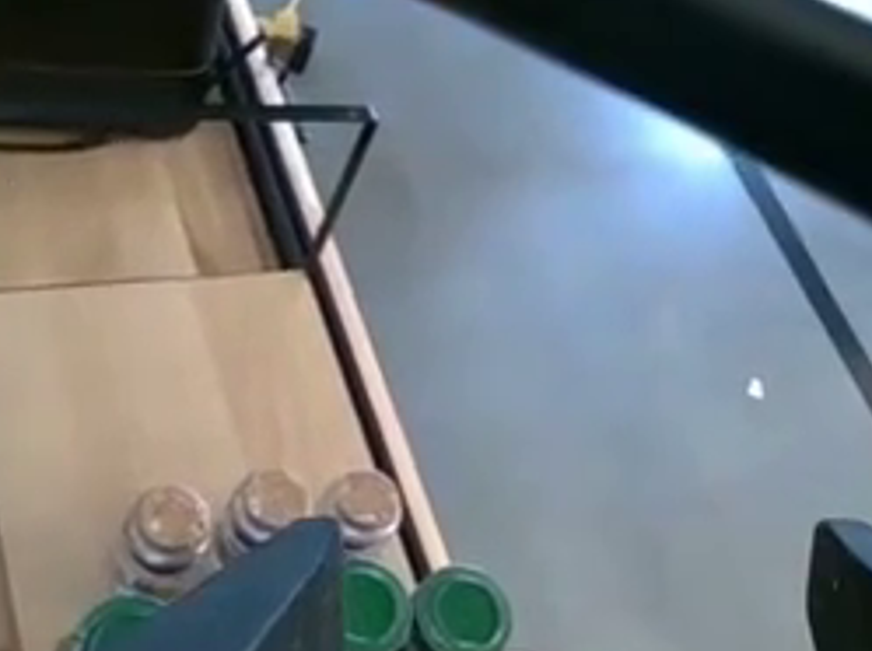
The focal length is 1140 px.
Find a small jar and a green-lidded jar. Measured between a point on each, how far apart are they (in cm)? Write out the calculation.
Small jar: at (169, 519), depth ≈ 50.3 cm
Green-lidded jar: at (460, 600), depth ≈ 48.4 cm
Difference across the image ≈ 13.3 cm
Depth difference = 50.3 - 48.4 = 1.9 cm
Total distance = √(difference across the image² + depth difference²) = √(13.3² + 1.9²) = 13.4 cm
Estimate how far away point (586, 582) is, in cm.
166.7
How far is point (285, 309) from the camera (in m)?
0.664
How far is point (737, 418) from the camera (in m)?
1.976
